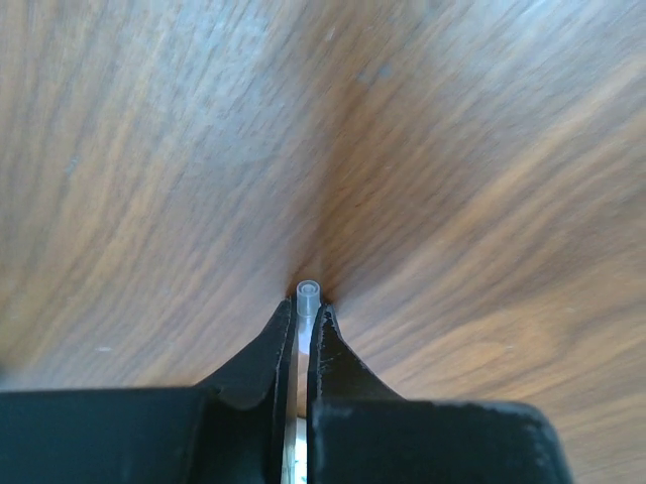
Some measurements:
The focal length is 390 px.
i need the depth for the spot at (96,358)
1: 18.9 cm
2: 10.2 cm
1: 18.9 cm
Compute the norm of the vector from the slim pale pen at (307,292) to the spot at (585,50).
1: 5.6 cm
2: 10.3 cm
2: 10.3 cm
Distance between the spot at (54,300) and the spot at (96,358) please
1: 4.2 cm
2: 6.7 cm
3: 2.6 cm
1: 4.2 cm
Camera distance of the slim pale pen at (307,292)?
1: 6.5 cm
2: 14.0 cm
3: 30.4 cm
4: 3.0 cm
2: 14.0 cm
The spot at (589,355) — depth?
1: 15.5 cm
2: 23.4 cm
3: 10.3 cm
1: 15.5 cm
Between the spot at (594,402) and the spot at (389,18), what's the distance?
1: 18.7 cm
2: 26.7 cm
1: 18.7 cm
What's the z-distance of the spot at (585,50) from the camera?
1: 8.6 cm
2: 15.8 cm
1: 8.6 cm
